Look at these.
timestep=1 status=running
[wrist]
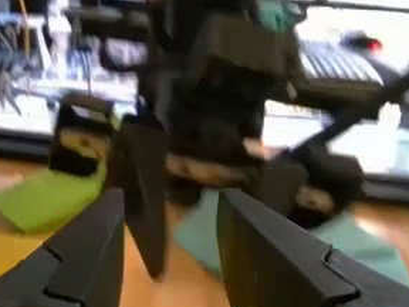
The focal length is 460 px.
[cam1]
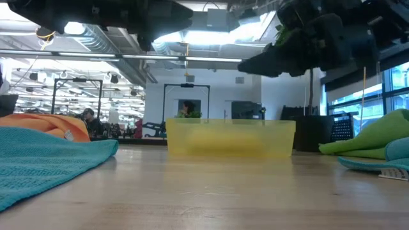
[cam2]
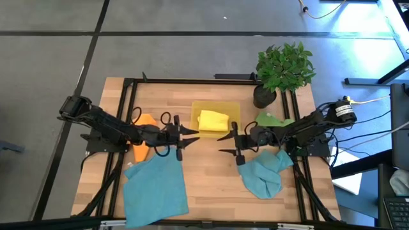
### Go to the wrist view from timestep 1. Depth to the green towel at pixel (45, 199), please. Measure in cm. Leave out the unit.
48.3

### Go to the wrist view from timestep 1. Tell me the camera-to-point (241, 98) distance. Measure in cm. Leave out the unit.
27.9

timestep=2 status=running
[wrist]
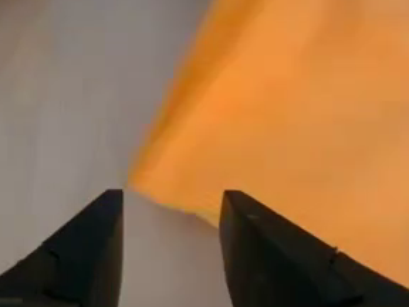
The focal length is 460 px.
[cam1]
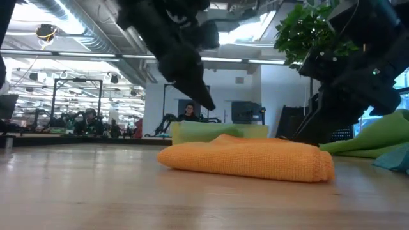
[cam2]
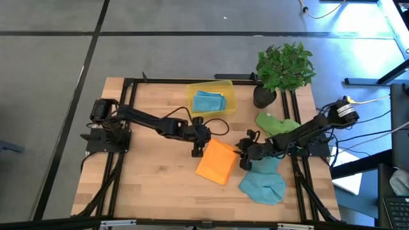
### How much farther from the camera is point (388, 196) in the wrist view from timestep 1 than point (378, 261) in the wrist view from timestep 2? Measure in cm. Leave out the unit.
44.2

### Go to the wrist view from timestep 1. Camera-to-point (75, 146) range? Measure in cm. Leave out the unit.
27.8

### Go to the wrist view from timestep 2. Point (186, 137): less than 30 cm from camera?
Yes.

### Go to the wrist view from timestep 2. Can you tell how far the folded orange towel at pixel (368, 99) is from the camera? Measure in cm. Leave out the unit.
20.1

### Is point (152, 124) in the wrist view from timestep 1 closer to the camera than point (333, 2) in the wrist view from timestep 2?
No.

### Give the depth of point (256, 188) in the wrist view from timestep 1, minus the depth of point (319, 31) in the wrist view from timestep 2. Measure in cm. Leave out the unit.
6.8

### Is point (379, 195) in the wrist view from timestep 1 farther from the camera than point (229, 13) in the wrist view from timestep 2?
Yes.

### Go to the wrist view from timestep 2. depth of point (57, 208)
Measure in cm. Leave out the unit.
19.2

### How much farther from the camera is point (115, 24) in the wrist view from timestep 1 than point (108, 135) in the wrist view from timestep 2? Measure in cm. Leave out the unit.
79.2

